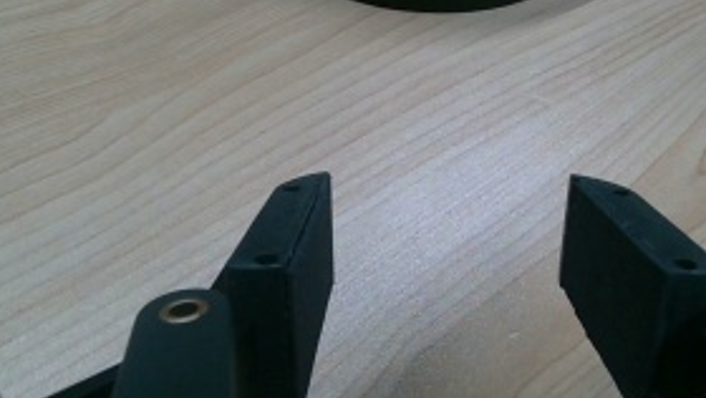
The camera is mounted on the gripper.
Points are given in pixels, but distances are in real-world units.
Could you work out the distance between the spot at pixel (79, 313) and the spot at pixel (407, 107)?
11.1 centimetres
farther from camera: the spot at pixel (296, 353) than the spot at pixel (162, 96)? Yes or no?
no
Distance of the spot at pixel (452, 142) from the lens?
17.0 centimetres
